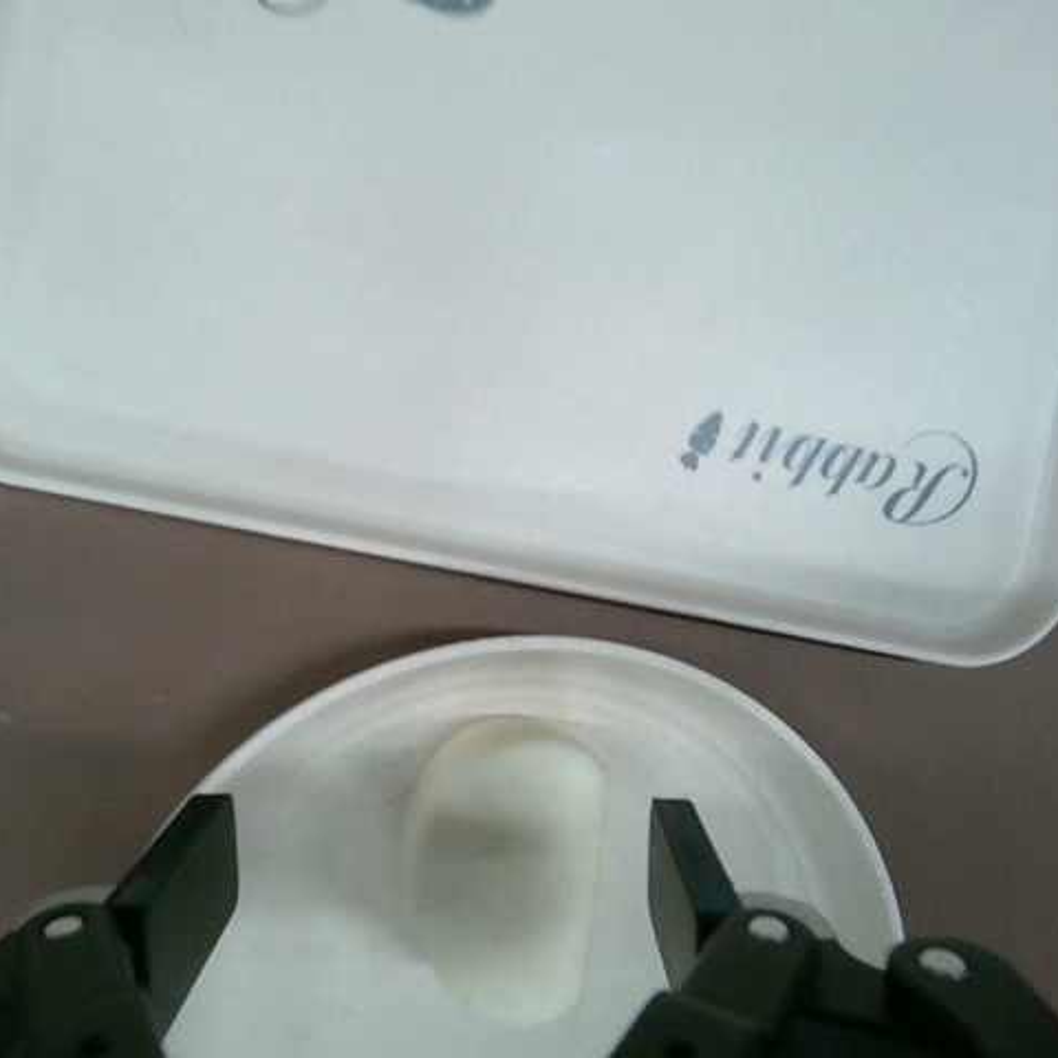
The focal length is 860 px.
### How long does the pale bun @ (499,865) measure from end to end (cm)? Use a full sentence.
Measured along its longest side, the pale bun @ (499,865) is about 6.2 centimeters.

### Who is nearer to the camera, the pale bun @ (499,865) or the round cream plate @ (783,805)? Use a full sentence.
Between the pale bun @ (499,865) and the round cream plate @ (783,805), the one that comes first in depth is the pale bun.

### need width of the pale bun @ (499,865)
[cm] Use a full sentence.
The pale bun @ (499,865) has a width of 4.1 centimeters.

